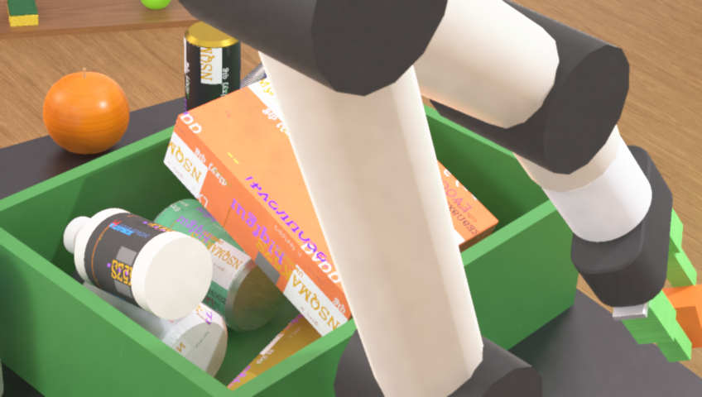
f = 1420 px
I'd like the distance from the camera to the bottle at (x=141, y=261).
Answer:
approximately 99.1 cm
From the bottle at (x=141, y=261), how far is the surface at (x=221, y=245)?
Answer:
approximately 15.3 cm
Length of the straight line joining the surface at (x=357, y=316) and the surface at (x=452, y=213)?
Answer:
approximately 40.2 cm
